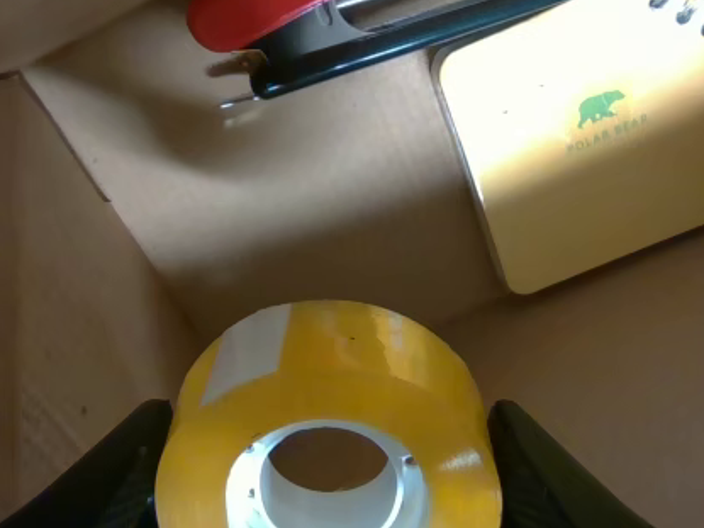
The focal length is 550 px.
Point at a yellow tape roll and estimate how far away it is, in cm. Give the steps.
Location: (323, 364)
Edges: (173, 421), (484, 421)
Apparent size = 484 − 173 = 311 px
Physical size ≈ 4.2 cm
Depth = focal length × physical size / apparent size = 550 × 4.2 / 311 = 7.4 cm
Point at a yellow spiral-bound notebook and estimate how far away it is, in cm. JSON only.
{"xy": [597, 97], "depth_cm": 14.8}
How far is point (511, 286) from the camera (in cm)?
17.5
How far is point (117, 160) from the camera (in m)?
0.158
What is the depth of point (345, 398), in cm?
7.0
